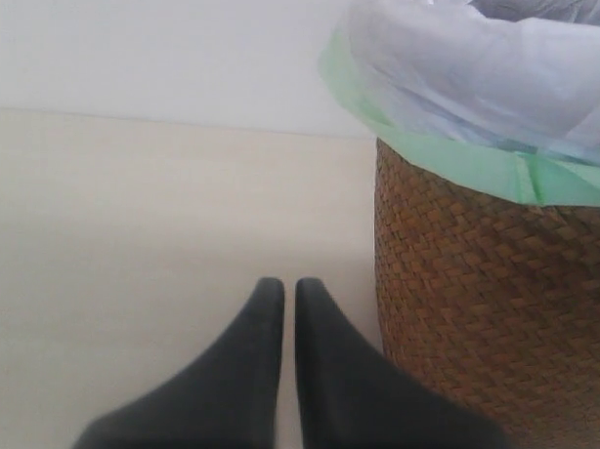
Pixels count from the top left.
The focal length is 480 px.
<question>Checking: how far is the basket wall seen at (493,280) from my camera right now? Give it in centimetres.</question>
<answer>Somewhere near 21.5 cm.</answer>
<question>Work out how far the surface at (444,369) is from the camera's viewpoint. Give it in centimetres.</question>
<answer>Close to 27.0 cm.</answer>
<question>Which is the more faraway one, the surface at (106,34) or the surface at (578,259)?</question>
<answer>the surface at (106,34)</answer>
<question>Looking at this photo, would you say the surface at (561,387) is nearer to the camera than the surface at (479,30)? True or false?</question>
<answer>False.</answer>
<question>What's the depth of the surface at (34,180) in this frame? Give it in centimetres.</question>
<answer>51.8 cm from the camera.</answer>
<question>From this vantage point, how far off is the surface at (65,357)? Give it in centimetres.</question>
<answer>Maybe 33.5 cm.</answer>
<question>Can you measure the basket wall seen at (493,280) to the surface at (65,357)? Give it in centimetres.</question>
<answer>It comes to 28.0 cm.</answer>
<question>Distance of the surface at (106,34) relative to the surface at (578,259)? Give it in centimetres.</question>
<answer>Roughly 58.3 cm in a straight line.</answer>
